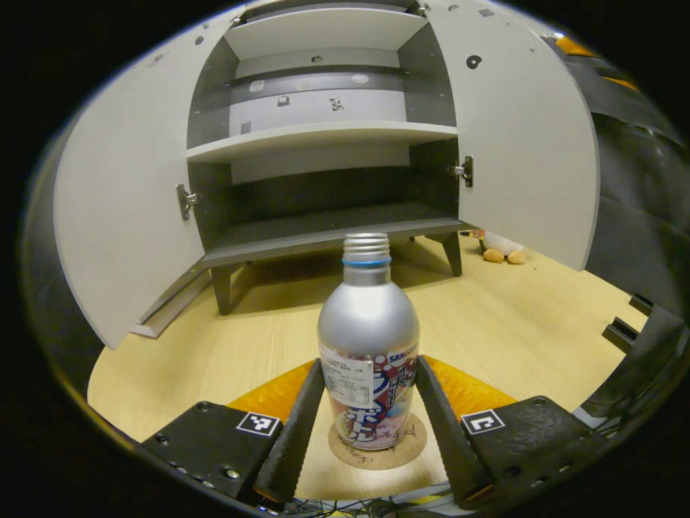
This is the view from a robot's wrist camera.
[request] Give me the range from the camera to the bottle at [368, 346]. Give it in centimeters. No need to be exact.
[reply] 10
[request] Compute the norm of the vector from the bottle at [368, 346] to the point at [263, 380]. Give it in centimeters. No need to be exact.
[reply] 22
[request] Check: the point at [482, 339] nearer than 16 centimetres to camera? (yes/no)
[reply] No
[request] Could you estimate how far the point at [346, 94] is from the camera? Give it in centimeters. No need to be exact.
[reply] 47
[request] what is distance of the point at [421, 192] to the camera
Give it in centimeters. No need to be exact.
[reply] 48
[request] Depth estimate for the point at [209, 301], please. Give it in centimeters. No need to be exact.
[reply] 42
